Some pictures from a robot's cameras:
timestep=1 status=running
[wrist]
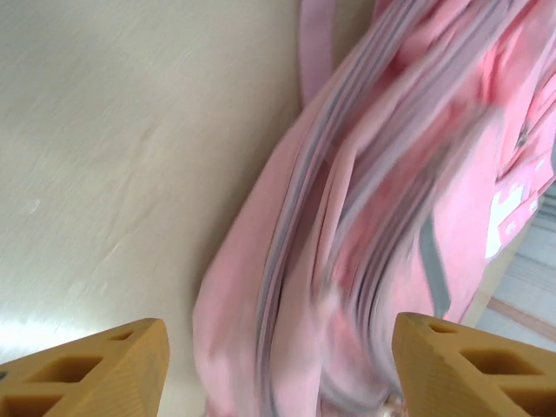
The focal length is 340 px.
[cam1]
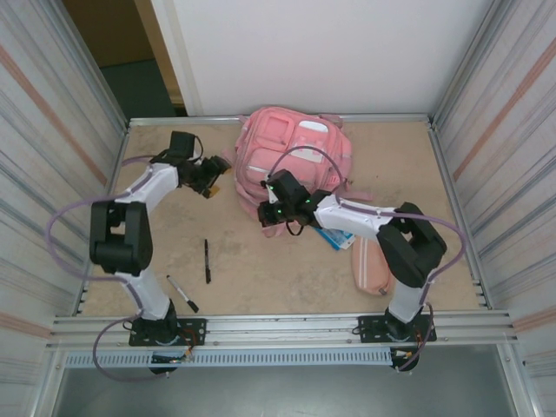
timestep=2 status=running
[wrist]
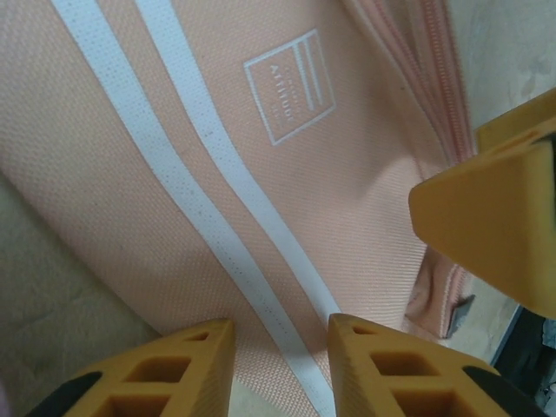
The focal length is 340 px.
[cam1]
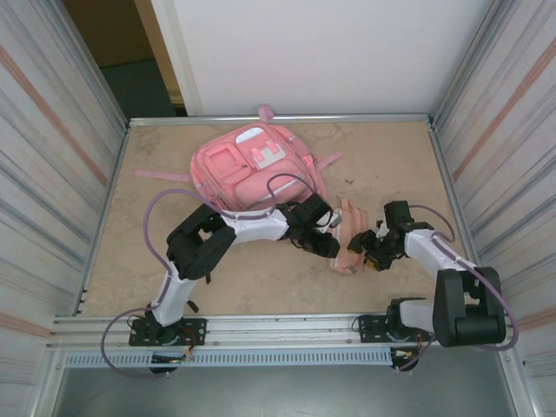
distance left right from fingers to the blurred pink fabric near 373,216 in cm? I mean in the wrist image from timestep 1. 4.3 centimeters right.
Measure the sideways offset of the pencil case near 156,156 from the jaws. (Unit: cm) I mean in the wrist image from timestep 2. 3.0 centimeters left.
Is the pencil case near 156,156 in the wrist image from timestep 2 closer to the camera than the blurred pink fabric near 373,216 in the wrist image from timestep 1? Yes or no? Yes.
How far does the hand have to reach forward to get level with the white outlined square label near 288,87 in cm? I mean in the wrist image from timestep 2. 3.4 centimeters.
